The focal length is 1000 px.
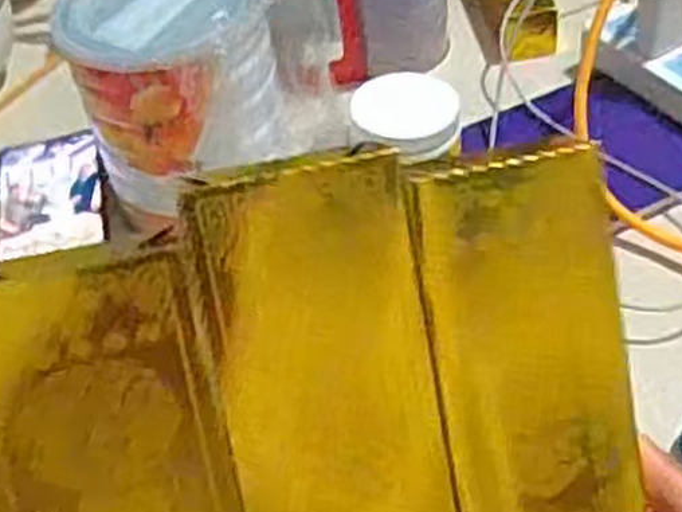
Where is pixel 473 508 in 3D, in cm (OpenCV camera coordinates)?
(4.5, 8.4, 33.4)

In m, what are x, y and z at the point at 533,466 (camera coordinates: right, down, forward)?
(0.065, 0.071, 0.335)

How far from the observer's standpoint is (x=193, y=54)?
1.994 ft

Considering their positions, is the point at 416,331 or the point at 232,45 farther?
the point at 232,45

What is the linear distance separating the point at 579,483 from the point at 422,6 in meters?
0.53

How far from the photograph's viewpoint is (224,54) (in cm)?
60.8

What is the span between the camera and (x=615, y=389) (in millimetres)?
332

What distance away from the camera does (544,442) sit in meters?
0.33

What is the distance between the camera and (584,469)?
33.5 cm

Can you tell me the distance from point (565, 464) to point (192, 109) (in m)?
0.36

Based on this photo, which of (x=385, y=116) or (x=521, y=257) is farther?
(x=385, y=116)

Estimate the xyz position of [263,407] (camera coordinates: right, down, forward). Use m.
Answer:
(-0.024, 0.048, 0.321)

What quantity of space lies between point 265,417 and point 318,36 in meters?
0.51

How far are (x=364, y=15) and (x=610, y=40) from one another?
19.2 centimetres

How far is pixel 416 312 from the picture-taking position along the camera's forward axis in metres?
0.32

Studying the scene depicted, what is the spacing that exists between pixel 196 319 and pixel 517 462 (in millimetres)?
117

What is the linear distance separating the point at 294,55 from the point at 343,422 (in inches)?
20.53

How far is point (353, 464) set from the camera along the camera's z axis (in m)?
0.33

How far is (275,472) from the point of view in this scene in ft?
1.07

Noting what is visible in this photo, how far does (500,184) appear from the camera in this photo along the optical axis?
312mm

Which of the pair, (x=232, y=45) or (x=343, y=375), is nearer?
(x=343, y=375)
